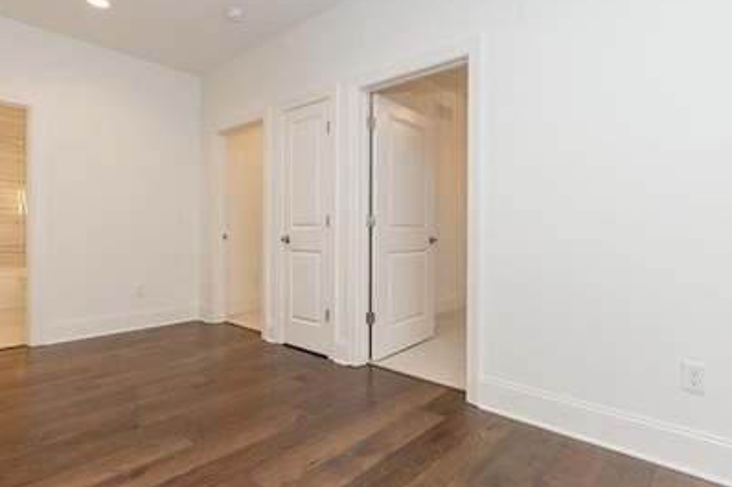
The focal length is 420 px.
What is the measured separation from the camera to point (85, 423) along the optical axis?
2.21m

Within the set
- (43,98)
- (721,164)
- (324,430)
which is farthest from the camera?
(43,98)

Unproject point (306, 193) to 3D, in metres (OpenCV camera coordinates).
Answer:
(-0.45, -0.39, 3.34)

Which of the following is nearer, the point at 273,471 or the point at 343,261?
the point at 273,471

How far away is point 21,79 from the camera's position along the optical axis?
140 inches

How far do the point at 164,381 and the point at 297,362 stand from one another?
0.84m

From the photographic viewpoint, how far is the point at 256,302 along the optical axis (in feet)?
16.7

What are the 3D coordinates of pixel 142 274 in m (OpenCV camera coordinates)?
(-2.14, 0.29, 4.29)

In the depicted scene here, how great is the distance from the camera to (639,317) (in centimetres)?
176

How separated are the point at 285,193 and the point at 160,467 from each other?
2163 mm

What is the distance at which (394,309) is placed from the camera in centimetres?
326

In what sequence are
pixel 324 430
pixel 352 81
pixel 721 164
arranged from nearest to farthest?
pixel 721 164 < pixel 324 430 < pixel 352 81

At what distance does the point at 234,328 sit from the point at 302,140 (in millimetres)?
2018

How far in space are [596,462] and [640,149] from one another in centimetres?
134

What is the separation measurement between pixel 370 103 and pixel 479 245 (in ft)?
4.39

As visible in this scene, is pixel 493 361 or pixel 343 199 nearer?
pixel 493 361

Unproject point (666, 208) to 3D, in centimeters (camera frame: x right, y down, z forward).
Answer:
(126, -15, 168)

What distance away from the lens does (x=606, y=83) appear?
1827 millimetres

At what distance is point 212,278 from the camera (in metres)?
4.50

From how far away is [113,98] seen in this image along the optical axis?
4.05 meters

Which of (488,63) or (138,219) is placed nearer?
(488,63)

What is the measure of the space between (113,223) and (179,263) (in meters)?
0.73

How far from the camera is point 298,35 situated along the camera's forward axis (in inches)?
132
